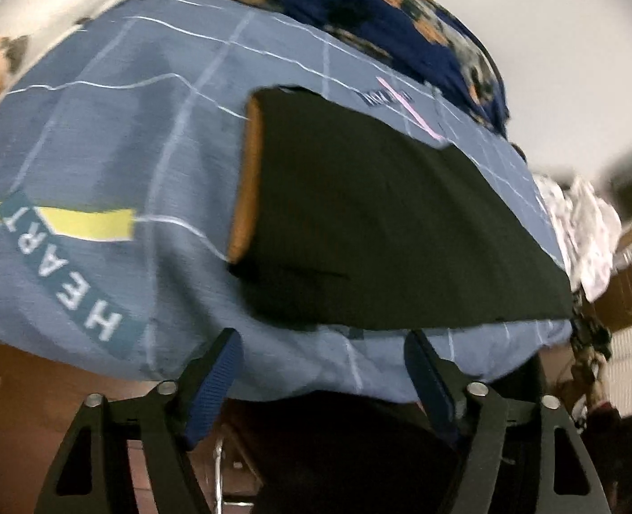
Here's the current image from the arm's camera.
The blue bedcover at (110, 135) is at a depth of 135 mm.
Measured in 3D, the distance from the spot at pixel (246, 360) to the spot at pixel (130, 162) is 137 mm.
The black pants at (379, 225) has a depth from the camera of 195 mm.
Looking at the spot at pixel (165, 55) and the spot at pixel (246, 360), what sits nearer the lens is the spot at pixel (246, 360).
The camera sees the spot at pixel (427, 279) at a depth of 213 mm.
